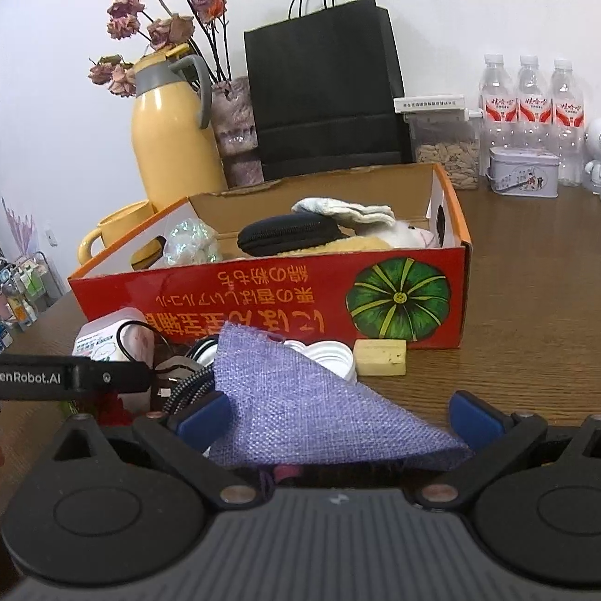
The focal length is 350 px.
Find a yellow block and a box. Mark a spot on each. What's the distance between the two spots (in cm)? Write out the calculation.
Yellow block: pixel (381, 358), depth ≈ 19.6 cm
Box: pixel (267, 300), depth ≈ 20.7 cm
Offset across the image ≈ 7.6 cm
Depth offset = 20.7 − 19.6 = 1.1 cm
Distance = √(offset across the image² + depth offset²) = √(7.6² + 1.1²) = 7.7 cm
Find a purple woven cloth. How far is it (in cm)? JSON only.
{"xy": [305, 406], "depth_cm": 12.9}
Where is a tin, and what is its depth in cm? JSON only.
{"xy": [522, 174], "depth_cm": 42.0}
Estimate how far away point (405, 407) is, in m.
0.177
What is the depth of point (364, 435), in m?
0.117
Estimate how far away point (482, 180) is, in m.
0.489
